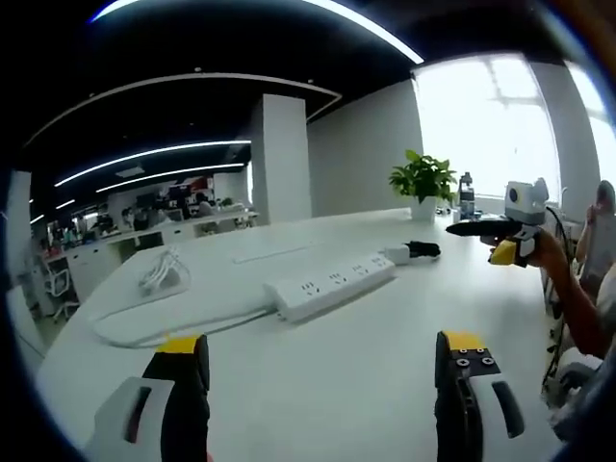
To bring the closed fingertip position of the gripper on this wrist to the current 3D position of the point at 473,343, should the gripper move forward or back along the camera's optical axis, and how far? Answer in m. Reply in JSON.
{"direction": "back", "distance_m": 0.052}

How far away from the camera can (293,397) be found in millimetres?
119

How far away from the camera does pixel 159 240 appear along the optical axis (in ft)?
6.048

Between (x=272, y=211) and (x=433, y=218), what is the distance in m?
2.444

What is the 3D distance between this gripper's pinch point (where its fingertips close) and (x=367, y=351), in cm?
8.5

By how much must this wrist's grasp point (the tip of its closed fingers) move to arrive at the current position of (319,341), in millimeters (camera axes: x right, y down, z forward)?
(4, 51, 66)

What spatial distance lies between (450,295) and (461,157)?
2.286m

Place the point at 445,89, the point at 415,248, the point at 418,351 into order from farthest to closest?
the point at 445,89, the point at 415,248, the point at 418,351

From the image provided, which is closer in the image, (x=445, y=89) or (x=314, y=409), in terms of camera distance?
(x=314, y=409)

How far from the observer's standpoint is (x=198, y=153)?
423.4 cm

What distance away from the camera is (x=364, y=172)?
2.950 meters

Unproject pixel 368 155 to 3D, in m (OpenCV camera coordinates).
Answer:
(0.768, -1.303, 2.823)

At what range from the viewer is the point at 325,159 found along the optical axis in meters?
3.610

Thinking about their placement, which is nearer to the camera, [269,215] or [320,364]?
[320,364]

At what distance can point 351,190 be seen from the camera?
324.3cm

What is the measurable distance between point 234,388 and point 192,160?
219.45 inches

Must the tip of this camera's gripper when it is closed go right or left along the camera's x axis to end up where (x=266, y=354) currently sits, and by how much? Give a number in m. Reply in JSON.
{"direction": "left", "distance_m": 0.047}

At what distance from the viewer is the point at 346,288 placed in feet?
0.880

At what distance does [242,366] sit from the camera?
0.503ft

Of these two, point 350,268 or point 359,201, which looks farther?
point 359,201

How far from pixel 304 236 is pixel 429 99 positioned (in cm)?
250.2

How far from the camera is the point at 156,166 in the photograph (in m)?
3.689

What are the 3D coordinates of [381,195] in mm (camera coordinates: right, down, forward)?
(922, -656, 2776)

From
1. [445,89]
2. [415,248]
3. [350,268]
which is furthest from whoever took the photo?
[445,89]

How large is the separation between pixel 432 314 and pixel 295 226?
2.699 feet

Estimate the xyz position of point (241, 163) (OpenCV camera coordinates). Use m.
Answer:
(-1.971, -2.029, 4.736)

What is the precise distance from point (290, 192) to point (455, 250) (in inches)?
112.69
